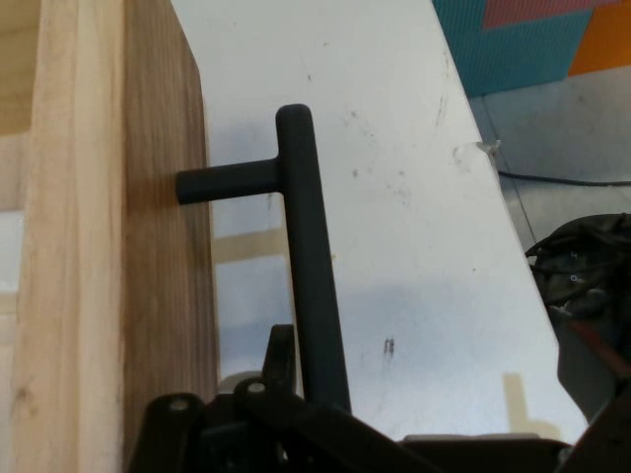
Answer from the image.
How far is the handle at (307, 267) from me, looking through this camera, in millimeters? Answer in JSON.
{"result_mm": 191}
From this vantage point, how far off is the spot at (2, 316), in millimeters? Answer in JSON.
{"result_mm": 287}
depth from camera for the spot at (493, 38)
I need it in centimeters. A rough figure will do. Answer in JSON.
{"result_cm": 84}
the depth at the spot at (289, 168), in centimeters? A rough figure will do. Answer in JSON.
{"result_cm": 21}
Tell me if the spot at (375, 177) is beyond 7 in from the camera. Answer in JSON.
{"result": true}
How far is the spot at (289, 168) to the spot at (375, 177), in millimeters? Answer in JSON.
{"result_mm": 96}
